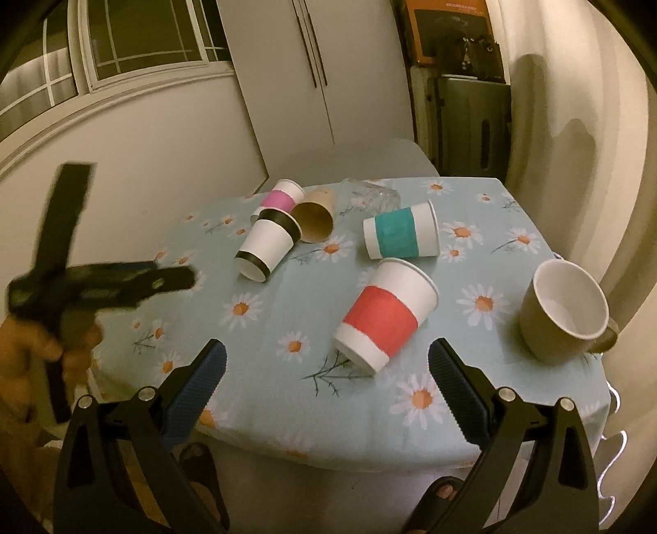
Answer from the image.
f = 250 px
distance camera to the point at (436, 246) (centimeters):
28
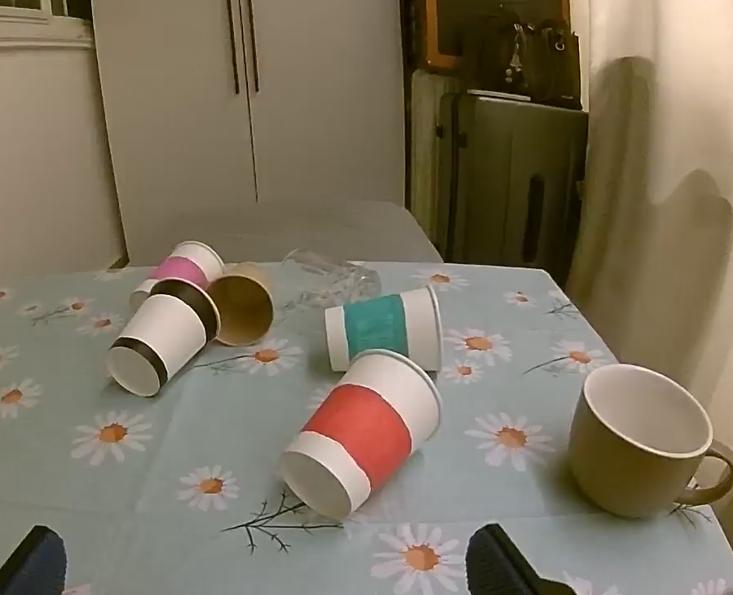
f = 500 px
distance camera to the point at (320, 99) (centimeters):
154
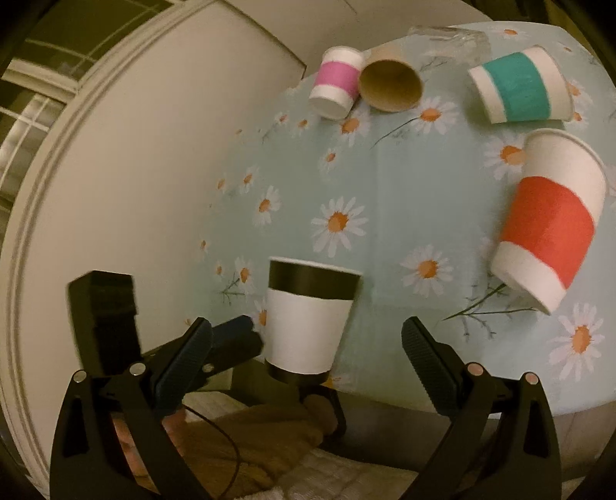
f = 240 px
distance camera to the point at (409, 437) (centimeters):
41
